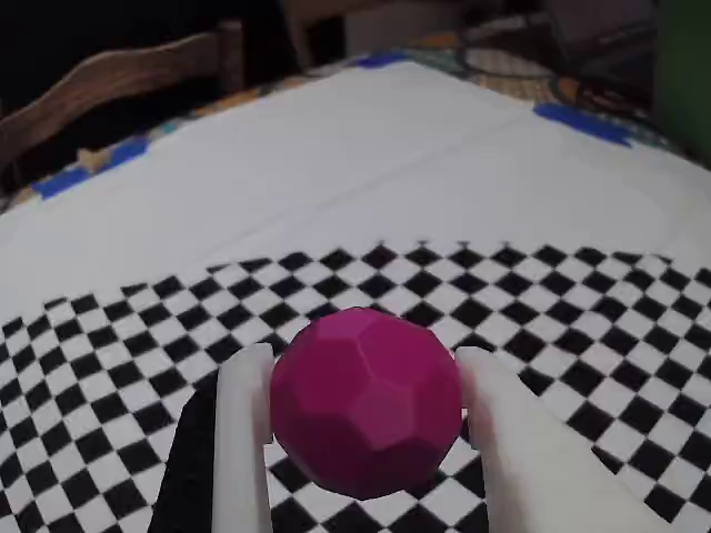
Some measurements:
Of the two, pixel (53, 41) and pixel (29, 314), the farther is pixel (53, 41).
From pixel (463, 57) to pixel (627, 88) it is 21.8 cm.
In camera coordinates, pixel (333, 87) has a depth of 66.5 cm.
Measured from the camera, pixel (527, 86) is 65.9 cm away.
The distance from the camera to pixel (560, 40) is 66.7 cm.
